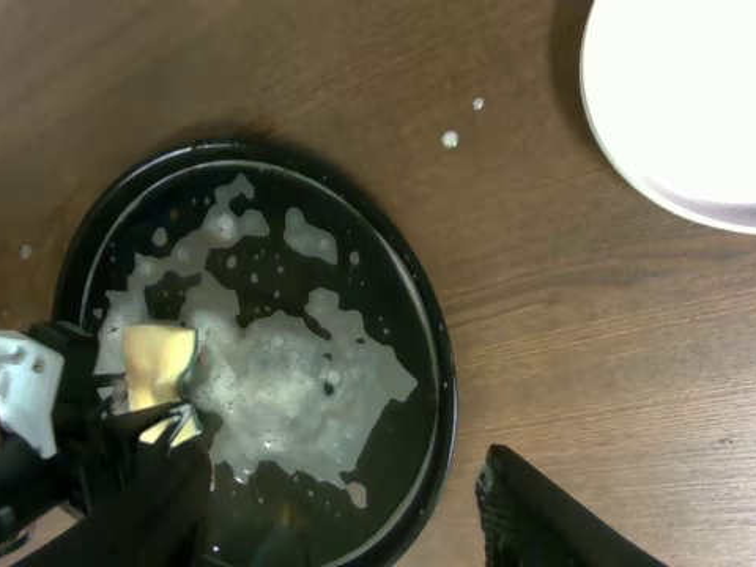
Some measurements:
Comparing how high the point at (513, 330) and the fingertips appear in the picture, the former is higher.
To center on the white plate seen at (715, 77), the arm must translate right.
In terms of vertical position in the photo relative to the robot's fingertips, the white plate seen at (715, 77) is further up.
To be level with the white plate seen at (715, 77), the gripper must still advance 22.2 cm.
